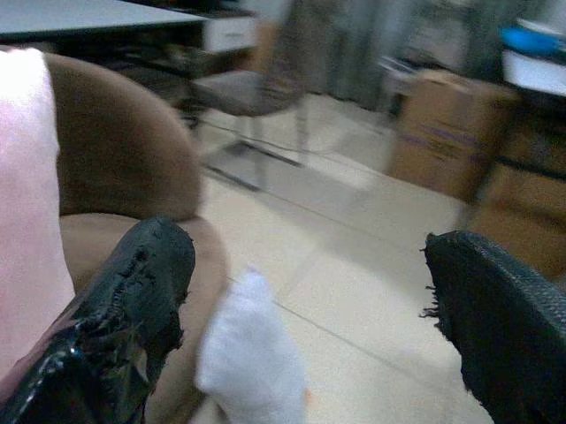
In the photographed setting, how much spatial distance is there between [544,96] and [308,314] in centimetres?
87.0

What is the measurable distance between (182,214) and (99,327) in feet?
2.682

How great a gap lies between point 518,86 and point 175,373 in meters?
1.048

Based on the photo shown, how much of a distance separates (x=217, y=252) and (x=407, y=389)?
61.5 centimetres

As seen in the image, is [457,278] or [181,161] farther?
[181,161]

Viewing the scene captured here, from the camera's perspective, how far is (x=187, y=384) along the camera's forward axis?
642 millimetres

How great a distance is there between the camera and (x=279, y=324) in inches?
29.80

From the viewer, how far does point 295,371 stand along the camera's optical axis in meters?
0.776

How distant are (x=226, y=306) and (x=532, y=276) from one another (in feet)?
2.122

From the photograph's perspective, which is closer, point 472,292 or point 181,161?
point 472,292

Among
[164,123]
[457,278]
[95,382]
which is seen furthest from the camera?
[164,123]

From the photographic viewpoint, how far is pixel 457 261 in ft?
0.274

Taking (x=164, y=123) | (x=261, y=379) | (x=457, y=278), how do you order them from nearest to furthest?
(x=457, y=278)
(x=261, y=379)
(x=164, y=123)

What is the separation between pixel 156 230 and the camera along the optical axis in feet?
0.283

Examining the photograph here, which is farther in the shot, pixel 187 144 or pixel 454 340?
pixel 187 144

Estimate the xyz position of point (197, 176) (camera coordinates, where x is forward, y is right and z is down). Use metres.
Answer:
(0.830, -0.196, -0.076)

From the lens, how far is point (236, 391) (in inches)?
23.94

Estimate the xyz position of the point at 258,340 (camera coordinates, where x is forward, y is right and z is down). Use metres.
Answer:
(0.658, -0.044, 0.240)

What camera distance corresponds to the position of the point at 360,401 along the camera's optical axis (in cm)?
90.2

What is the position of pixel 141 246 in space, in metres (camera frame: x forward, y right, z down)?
(0.077, -0.030, 0.008)

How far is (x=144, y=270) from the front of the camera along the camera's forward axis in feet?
0.240

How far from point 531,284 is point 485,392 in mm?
27

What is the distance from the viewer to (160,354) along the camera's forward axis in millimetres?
74
